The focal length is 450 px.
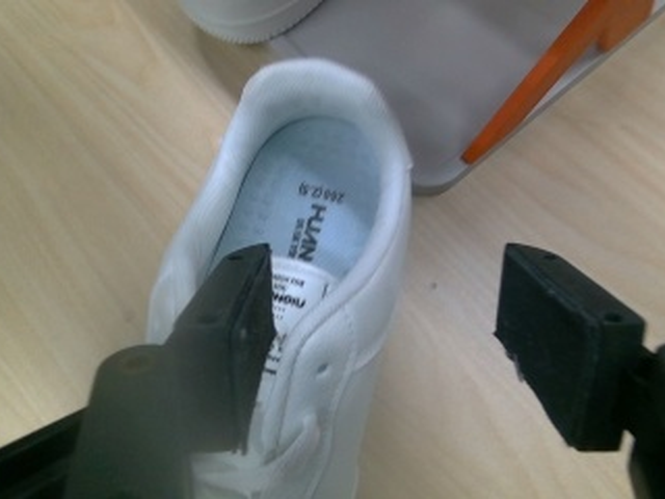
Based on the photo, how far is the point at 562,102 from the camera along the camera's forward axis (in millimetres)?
259

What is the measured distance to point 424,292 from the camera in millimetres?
235

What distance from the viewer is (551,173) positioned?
0.25 m

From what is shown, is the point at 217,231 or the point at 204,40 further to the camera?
the point at 204,40

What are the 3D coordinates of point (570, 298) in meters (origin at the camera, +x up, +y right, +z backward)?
(-0.008, 0.040, -0.074)

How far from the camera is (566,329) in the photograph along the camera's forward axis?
7.4 cm

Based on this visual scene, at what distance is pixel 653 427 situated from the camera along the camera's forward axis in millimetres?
63

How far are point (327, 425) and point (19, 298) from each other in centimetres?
20.8

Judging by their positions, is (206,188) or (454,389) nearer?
(206,188)

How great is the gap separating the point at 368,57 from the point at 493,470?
0.758ft

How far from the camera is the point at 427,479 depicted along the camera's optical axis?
211 millimetres

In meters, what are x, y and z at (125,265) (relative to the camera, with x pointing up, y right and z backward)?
(-0.009, -0.114, -0.253)

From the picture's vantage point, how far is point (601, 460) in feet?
0.68

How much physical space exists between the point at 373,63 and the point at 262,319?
0.709 ft

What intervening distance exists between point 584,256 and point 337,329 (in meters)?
0.17

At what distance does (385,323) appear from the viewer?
152mm

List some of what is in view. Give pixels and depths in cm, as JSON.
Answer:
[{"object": "orange strip", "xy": [549, 71], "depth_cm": 20.7}]

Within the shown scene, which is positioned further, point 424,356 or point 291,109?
point 424,356
